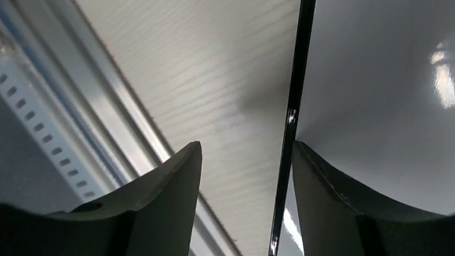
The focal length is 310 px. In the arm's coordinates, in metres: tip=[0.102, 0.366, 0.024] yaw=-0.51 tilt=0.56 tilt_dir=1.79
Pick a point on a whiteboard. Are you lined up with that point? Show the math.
Whiteboard: pixel (388, 22)
Where the gripper would land: (258, 131)
Error right in the image ≈ 0.053 m
Error up in the image ≈ 0.061 m
Image right, in the arm's axes = (cos(yaw), sin(yaw)) = (cos(-0.51), sin(-0.51)) = (0.873, -0.488)
Image up, in the arm's axes = (-sin(yaw), cos(yaw)) = (0.488, 0.873)
Move = error right * image right + error up * image up = 0.053 * (0.873, -0.488) + 0.061 * (0.488, 0.873) = (0.076, 0.027) m
Target = tip + move = (0.102, 0.366) + (0.076, 0.027) = (0.178, 0.393) m
Length of the move = sqrt(0.076^2 + 0.027^2) = 0.081 m
Lined up (within 0.02 m)? 0.081 >= 0.02, so no
